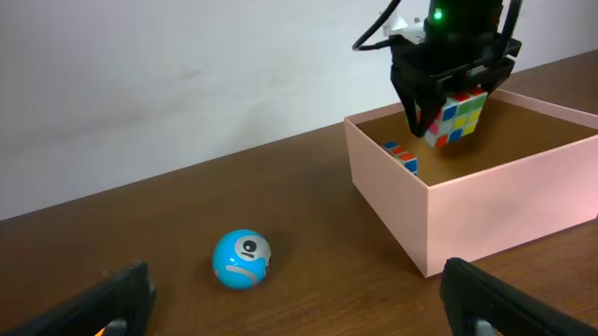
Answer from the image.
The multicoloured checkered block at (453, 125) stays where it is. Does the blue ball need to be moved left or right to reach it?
right

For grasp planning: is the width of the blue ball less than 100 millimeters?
Yes

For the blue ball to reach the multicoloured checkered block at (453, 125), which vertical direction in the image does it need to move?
up

